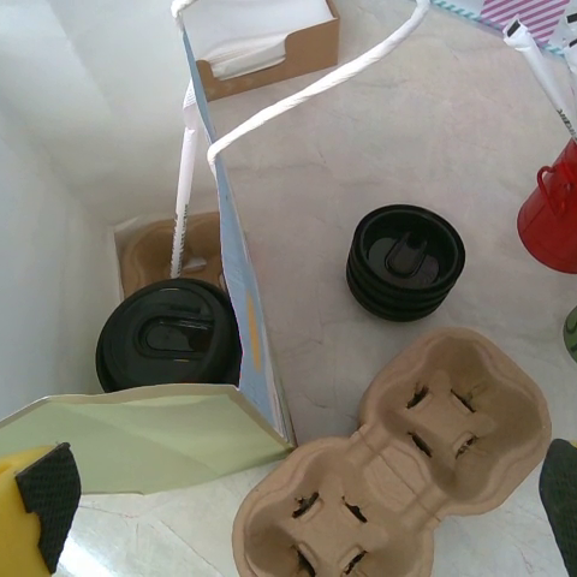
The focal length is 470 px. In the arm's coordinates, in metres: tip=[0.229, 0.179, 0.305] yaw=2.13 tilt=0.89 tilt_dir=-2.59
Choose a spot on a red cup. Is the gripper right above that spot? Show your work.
Red cup: pixel (571, 222)
Spot straight below the gripper: (304, 494)
Error right in the image ≈ 0.215 m
Error up in the image ≈ 0.196 m
Image right, in the arm's axes = (cos(yaw), sin(yaw)) = (cos(2.13), sin(2.13)) = (-0.531, 0.848)
Image up, in the arm's axes = (-sin(yaw), cos(yaw)) = (-0.848, -0.531)
Move = error right × image right + error up × image up = 0.215 × (-0.531, 0.848) + 0.196 × (-0.848, -0.531) = (-0.280, 0.078) m
New position = tip + move = (0.229, 0.179) + (-0.280, 0.078) = (-0.051, 0.257) m
Length of the move = √((-0.280)² + 0.078²) = 0.291 m
Lined up (within 0.02 m)? 0.291 ≥ 0.02, so no
